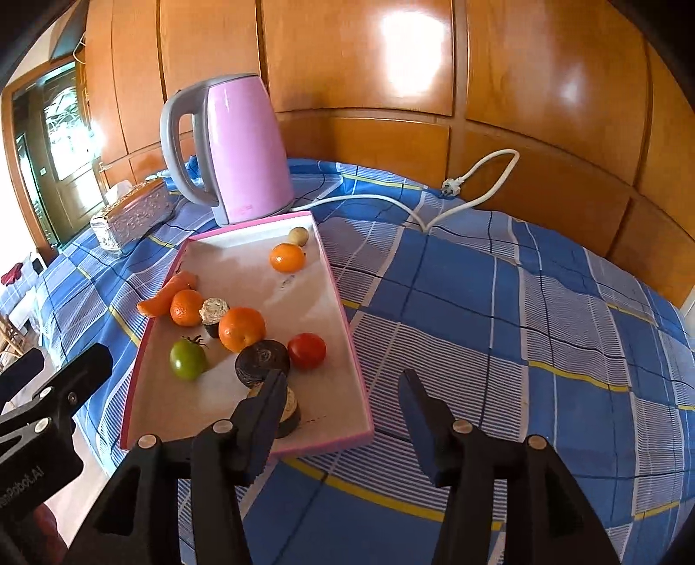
Along the viewing direction, how far away is the small pale round fruit near (298,236), in millimeters?
Answer: 318
Which is the more distant of the pink electric kettle near (242,159) and the red tomato near (305,348)?
Answer: pink electric kettle
gripper aperture needed for the red tomato near (305,348), in millimeters?
Answer: 28
Along the viewing direction, how far away is the green tomato near (186,357), in millimeters?
Answer: 185
From the camera, how far is the pink-rimmed tray near (167,407), in millimeters?
Answer: 177
